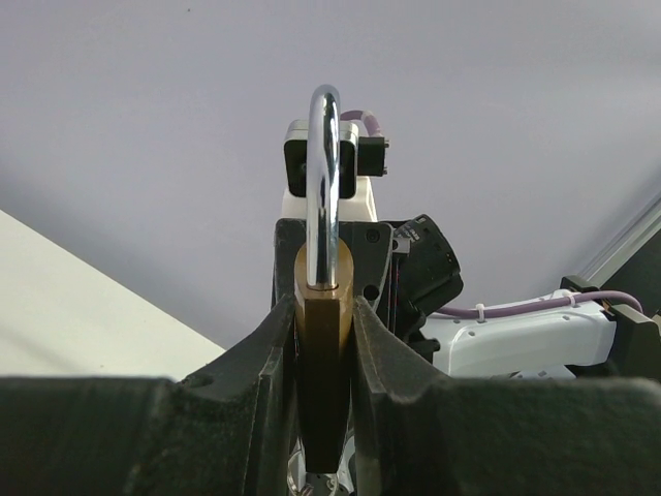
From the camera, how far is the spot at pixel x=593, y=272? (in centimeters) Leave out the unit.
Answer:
72.2
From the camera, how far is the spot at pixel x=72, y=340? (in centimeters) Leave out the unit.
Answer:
45.6
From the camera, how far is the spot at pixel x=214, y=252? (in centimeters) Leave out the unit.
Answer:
66.0
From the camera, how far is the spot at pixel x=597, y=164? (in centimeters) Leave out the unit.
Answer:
66.4
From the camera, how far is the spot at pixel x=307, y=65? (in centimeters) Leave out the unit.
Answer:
57.9
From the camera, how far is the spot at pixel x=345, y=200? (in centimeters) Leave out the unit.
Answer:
24.7
